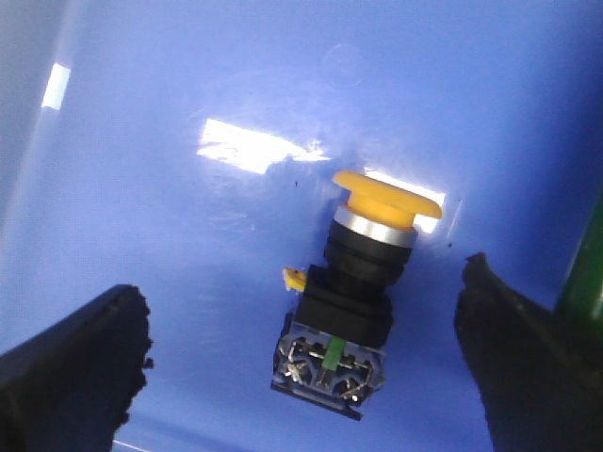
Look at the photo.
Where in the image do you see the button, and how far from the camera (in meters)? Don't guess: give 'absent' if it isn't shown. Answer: (353, 291), 0.165 meters
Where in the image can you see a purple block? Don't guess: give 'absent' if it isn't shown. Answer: absent
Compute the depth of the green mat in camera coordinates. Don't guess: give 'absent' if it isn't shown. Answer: absent
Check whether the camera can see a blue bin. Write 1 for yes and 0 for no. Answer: 1
